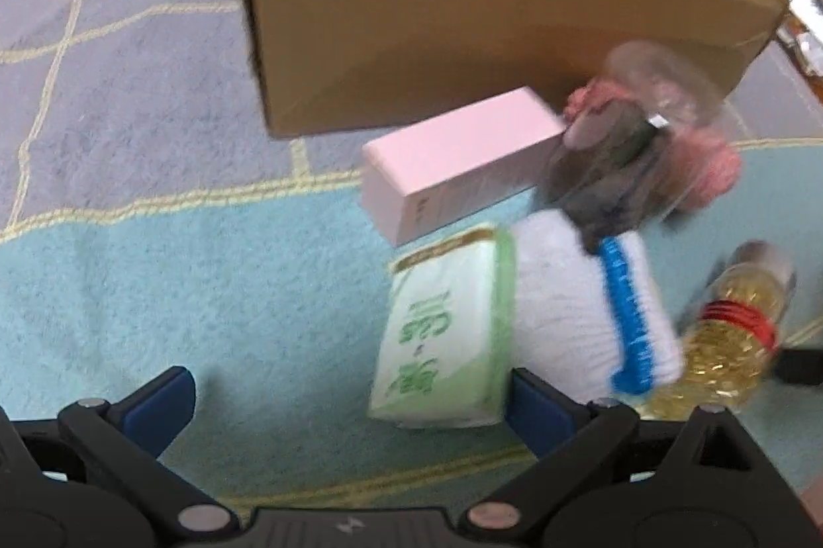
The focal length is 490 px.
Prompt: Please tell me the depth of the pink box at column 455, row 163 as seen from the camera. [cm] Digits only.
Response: 17.4

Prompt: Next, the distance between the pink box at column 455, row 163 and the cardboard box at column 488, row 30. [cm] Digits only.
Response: 6.0

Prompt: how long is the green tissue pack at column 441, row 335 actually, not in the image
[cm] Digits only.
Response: 6.2

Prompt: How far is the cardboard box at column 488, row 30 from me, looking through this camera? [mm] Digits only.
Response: 179

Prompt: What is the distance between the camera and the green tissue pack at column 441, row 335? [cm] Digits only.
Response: 14.5

